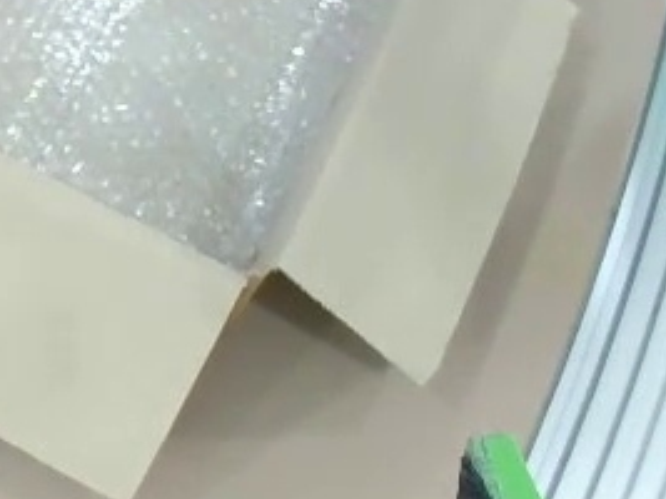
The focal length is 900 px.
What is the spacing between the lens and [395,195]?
406mm

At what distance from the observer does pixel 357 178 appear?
38.8cm

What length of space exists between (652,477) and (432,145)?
373 mm

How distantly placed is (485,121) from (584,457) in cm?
31.1

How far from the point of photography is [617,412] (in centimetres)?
65.6

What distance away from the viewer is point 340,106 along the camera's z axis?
1.363ft

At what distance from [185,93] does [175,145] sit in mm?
31

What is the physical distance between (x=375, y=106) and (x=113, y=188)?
14.9 cm

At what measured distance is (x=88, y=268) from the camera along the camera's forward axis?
1.209 feet

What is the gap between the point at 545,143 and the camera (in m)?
0.53

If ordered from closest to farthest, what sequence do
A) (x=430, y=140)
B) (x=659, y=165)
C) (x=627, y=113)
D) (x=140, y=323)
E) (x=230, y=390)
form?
(x=140, y=323) < (x=430, y=140) < (x=230, y=390) < (x=627, y=113) < (x=659, y=165)

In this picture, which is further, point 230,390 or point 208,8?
point 208,8

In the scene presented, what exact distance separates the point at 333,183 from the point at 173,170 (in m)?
0.12

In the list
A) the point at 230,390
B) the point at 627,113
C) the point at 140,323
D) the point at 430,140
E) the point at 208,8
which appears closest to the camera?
the point at 140,323

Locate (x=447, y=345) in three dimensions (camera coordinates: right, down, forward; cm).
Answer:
(6.3, 5.2, 48.5)

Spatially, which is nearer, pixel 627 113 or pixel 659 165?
pixel 627 113

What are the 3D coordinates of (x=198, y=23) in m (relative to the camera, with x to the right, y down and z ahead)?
(-0.073, -0.126, 0.490)

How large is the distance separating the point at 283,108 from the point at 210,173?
2.13 inches

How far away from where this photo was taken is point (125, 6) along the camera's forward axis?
485 millimetres

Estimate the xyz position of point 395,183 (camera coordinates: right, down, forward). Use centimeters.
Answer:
(2.8, -2.9, 40.5)

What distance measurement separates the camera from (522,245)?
1.668ft

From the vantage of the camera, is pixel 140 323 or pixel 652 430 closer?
pixel 140 323

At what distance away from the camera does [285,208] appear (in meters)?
0.42
